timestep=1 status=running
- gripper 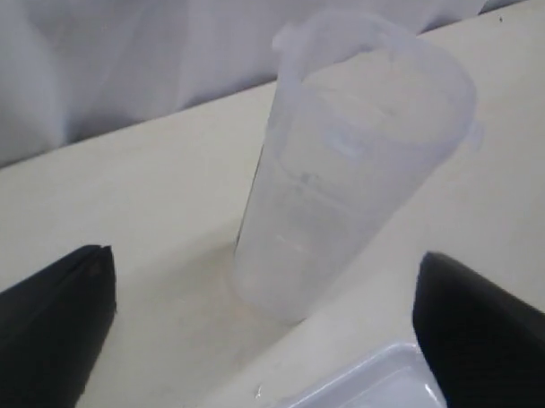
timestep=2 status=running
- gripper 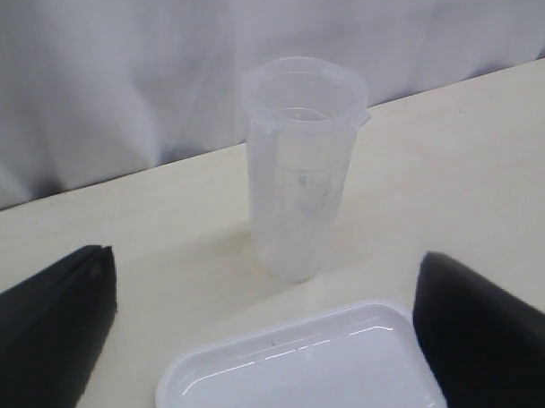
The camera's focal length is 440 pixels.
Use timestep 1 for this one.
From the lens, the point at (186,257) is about 29.4 centimetres away.
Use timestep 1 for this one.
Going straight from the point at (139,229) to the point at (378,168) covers 18.9 centimetres.
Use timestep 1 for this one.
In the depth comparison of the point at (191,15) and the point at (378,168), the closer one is the point at (378,168).
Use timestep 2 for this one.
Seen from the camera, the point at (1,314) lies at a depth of 7.2 centimetres.
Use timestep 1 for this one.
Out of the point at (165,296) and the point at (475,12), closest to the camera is the point at (165,296).
